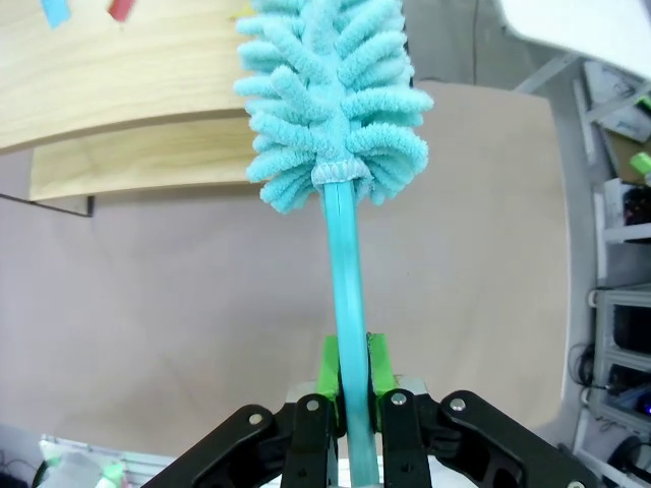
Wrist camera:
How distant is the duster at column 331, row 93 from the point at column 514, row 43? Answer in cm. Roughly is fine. ~188 centimeters
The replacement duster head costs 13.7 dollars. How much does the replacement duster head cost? 13.7 dollars
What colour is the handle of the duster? The handle is turquoise.
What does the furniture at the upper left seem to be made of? Light-coloured wood
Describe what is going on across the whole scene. A black gripper with green finger pads is holding a fluffy duster by its handle, with the head pointing away from the camera. A pale wooden piece of furniture with an upper and a lower board is at the upper left, above a plain beige surface. White frames, shelving and assorted equipment are visible along the right side.
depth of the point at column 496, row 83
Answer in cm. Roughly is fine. ~143 centimeters
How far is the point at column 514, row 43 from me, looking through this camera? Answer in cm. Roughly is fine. ~145 centimeters
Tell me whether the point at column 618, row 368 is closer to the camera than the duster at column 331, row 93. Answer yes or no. no
